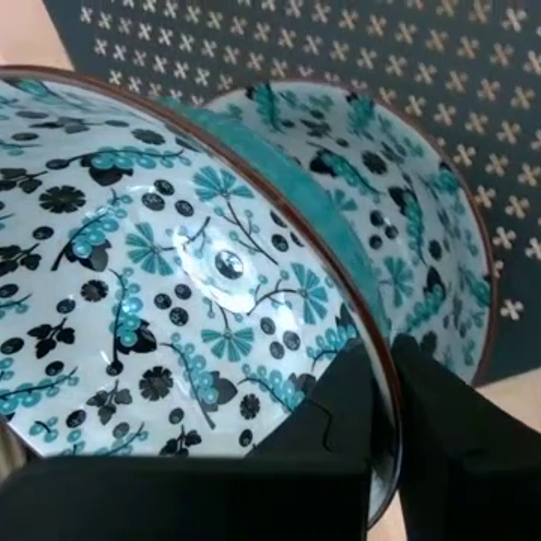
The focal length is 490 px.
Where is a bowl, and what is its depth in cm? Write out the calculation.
Position in the image: (370, 134)
Opposite edges: (285, 80), (492, 338)
Apparent span = √((492 - 285)² + (338 - 80)²) = 331 px
Real span ≈ 8.6 cm
Depth = focal length × real span / apparent span = 490 × 8.6 / 331 = 12.7 cm
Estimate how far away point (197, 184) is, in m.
0.127
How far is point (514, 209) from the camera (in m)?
0.166
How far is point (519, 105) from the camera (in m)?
0.160
